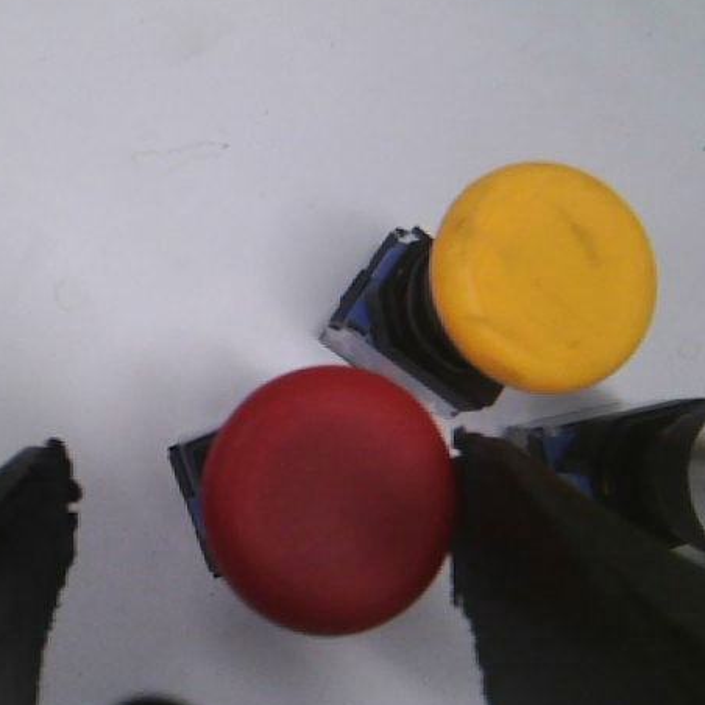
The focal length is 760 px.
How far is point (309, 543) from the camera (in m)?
0.11
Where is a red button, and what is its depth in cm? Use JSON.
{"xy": [329, 499], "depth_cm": 11.1}
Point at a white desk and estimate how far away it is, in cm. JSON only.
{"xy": [70, 166], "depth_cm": 18.8}
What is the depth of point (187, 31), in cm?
20.0
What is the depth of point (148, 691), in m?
0.17
